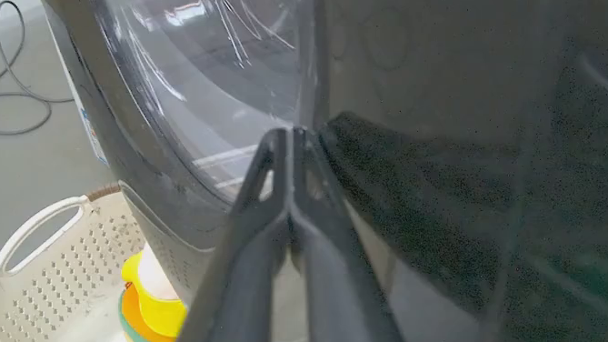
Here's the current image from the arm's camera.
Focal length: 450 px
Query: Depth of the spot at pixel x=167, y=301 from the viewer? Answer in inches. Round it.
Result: Roughly 19 inches.
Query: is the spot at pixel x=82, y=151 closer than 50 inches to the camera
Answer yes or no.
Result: Yes.
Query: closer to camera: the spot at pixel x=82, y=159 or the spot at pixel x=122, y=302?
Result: The spot at pixel x=122, y=302.
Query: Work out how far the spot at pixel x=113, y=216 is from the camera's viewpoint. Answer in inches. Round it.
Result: Roughly 21 inches.
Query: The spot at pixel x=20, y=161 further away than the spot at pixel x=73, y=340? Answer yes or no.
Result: Yes.
